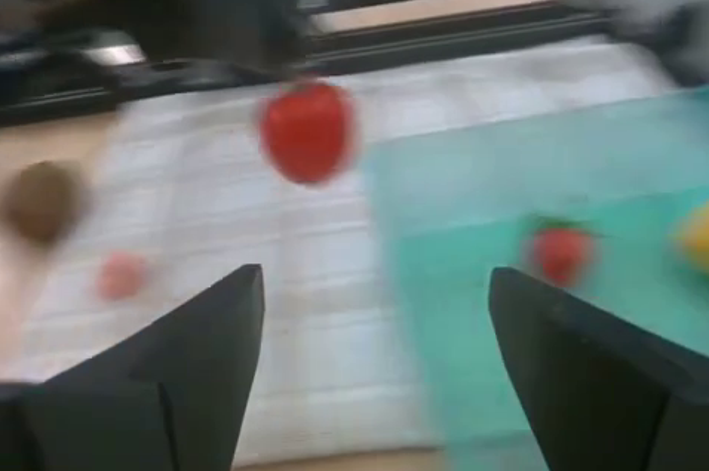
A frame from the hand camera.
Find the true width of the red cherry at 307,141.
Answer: 2.2 centimetres
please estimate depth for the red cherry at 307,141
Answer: 11.2 centimetres
